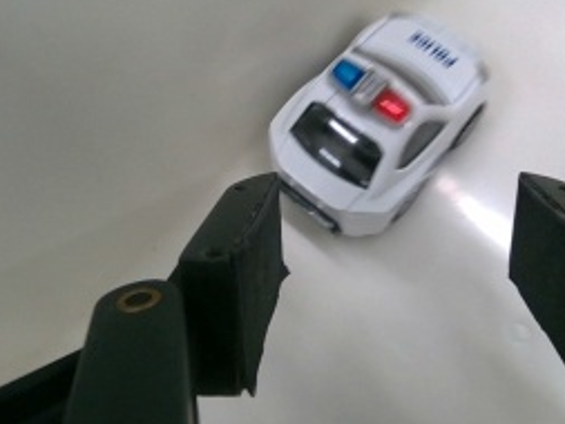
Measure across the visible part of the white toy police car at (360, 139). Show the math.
Actual size: about 6.0 cm
Opposite edges: (302, 198), (460, 40)
Apparent size = sqrt((460 - 302)^2 + (198 - 40)^2) = 223 px
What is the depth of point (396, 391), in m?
0.13
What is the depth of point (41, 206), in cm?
10.1
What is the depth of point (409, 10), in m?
0.16
